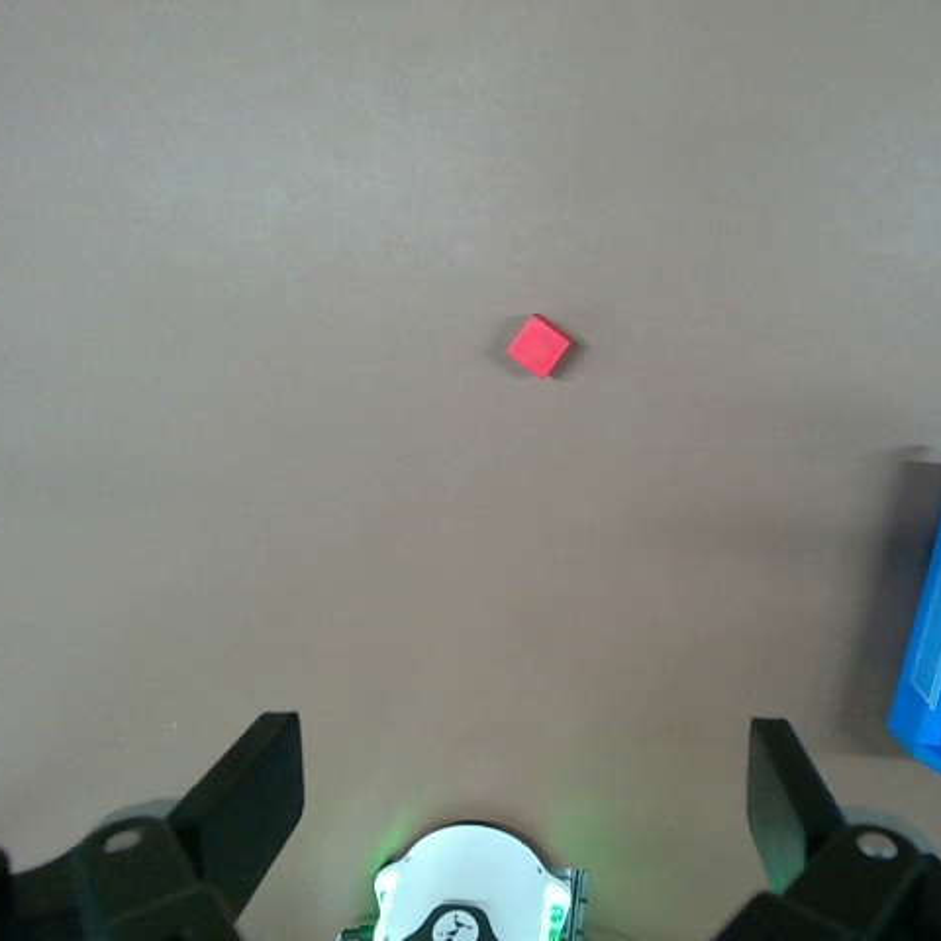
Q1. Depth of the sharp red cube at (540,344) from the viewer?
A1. The sharp red cube at (540,344) sits about 0.562 meters away.

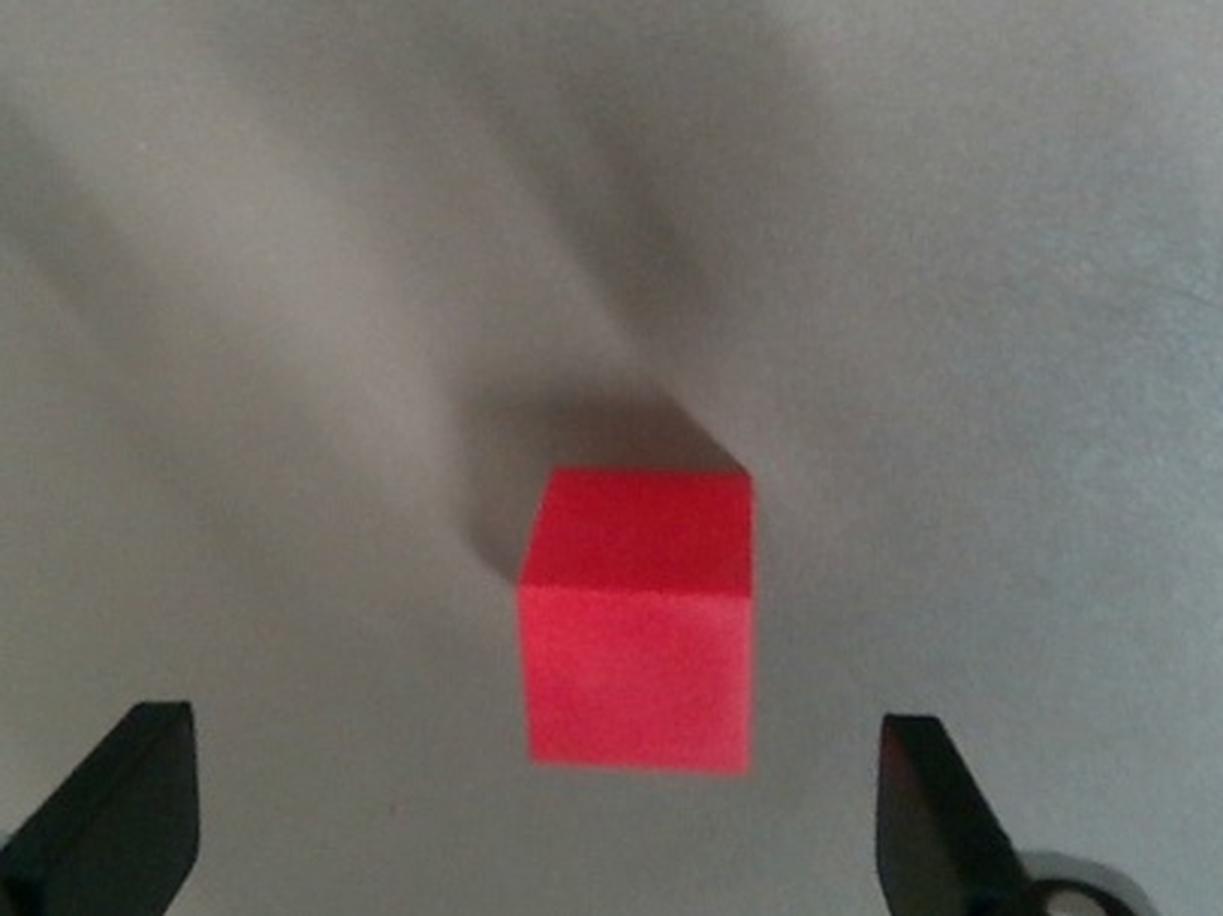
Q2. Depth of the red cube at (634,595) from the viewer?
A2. The red cube at (634,595) sits about 0.156 meters away.

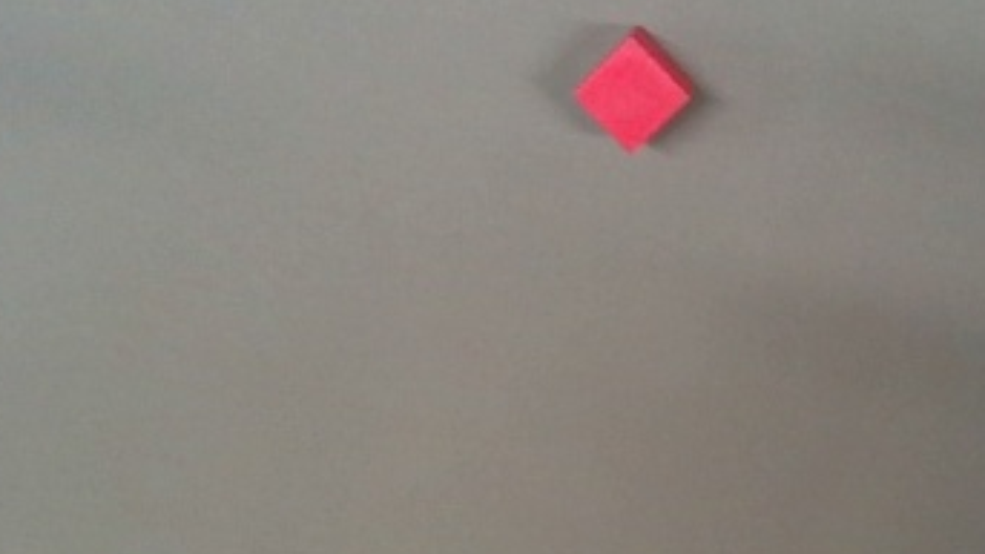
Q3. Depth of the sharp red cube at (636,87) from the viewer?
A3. The sharp red cube at (636,87) sits about 0.449 meters away.

